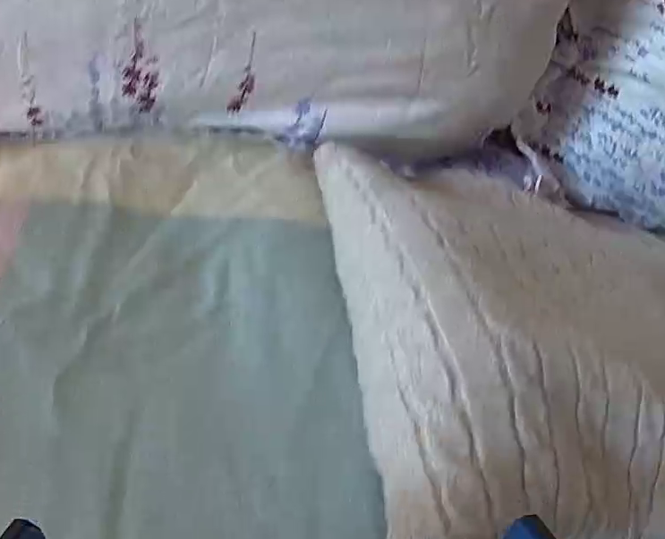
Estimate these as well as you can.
<question>How far is the bed at pixel x=137, y=416 located from the point at x=200, y=115 (cm)? Tell me briefly.</question>
<answer>Somewhere around 18.8 cm.</answer>
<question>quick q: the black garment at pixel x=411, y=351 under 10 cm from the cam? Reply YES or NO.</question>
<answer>There isn't a black garment in this view.</answer>
<question>Find a cream knitted garment and give the pixel.</question>
<answer>x=566, y=362</answer>
